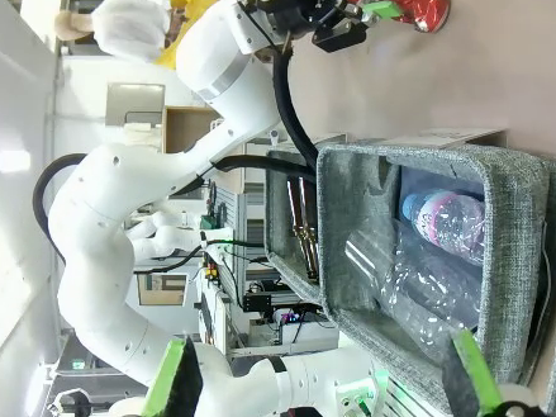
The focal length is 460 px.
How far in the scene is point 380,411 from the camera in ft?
2.83

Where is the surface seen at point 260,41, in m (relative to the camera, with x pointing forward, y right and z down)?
(0.538, -0.024, -0.206)

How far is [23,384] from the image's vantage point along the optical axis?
3541mm

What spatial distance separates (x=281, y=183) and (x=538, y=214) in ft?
2.00

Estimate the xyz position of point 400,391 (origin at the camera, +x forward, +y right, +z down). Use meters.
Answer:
(0.805, 0.233, 0.349)

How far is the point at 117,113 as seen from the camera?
5.34 metres

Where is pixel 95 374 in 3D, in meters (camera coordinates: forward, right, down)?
(4.243, -1.900, 1.680)

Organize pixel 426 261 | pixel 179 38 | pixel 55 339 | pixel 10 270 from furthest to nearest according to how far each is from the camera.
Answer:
pixel 55 339 → pixel 10 270 → pixel 179 38 → pixel 426 261

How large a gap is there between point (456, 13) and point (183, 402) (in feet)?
1.56

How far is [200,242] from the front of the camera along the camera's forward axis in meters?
2.29

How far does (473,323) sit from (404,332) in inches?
4.29

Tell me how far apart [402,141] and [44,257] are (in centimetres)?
511.9

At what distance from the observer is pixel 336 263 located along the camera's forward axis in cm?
57.6

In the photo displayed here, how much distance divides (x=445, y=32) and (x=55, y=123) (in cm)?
553.3

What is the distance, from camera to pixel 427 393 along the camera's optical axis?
38.0 cm

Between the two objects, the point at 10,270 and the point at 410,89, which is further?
the point at 10,270

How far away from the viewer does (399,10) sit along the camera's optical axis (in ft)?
1.53

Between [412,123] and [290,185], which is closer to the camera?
[412,123]

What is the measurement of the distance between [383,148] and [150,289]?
10.153 ft

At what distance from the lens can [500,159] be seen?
310 millimetres

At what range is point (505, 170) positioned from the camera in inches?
11.62

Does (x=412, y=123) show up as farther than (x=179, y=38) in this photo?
No

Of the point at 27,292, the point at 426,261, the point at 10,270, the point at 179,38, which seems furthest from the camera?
the point at 27,292
